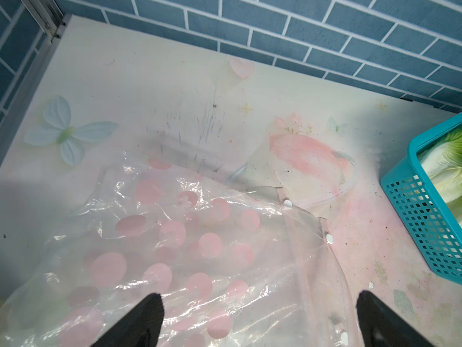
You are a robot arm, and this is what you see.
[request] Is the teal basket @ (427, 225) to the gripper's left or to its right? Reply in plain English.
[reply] right
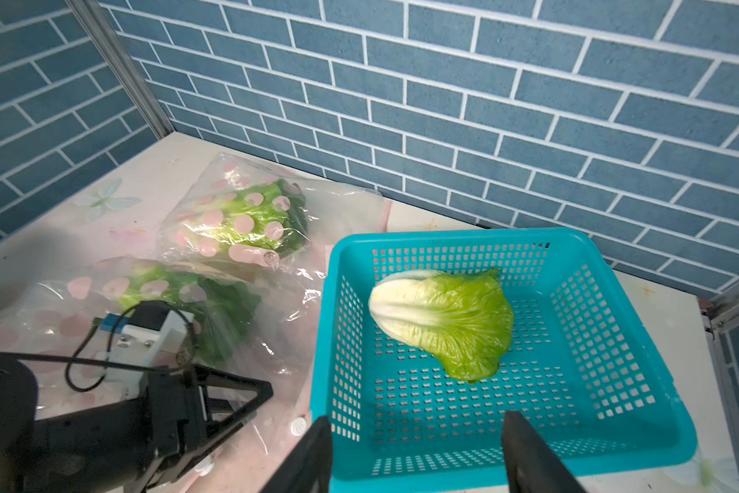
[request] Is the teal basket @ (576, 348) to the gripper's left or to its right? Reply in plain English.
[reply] right
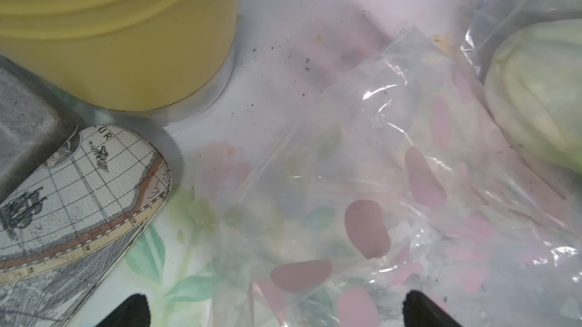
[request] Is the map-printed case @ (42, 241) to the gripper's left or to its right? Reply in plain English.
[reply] left
